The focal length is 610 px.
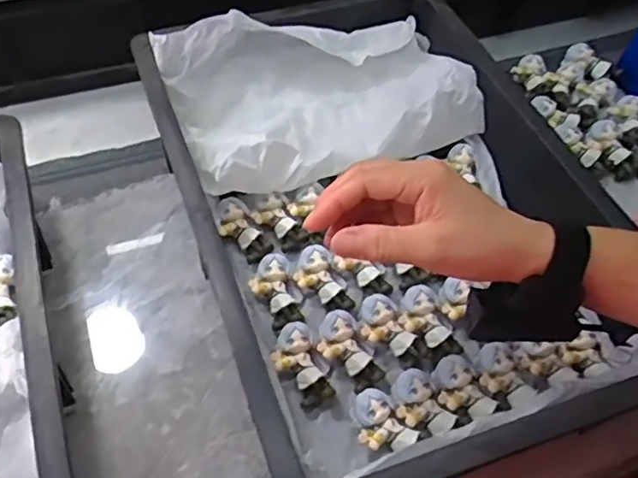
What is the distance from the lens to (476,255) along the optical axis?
0.35 meters

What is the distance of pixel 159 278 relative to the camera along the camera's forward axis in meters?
0.52

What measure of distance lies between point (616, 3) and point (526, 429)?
1.518 feet

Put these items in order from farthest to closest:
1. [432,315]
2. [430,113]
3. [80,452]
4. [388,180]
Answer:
[430,113] → [432,315] → [80,452] → [388,180]

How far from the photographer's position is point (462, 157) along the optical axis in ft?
1.82

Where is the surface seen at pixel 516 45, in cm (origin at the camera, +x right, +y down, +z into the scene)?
(21.0, -20.6, 66.9)

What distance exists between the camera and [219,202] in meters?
0.52

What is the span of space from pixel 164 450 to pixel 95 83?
401mm

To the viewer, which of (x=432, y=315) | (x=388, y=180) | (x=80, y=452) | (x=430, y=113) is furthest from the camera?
(x=430, y=113)

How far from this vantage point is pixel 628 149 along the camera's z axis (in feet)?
1.84

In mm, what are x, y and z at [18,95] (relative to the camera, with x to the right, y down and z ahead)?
(-315, -150, 625)

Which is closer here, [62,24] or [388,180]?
[388,180]

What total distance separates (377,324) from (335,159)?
0.485ft

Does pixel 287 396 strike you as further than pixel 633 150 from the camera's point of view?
No

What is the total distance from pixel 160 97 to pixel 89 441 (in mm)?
279

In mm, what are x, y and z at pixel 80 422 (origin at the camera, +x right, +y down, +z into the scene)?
(-174, 134, 435)

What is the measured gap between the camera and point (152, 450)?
1.403 feet

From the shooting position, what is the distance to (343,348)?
455 millimetres

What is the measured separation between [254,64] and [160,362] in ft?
0.95

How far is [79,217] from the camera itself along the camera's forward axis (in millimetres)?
546

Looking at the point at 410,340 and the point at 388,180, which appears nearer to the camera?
the point at 388,180

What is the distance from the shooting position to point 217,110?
22.98 inches

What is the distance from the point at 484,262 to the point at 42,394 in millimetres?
269
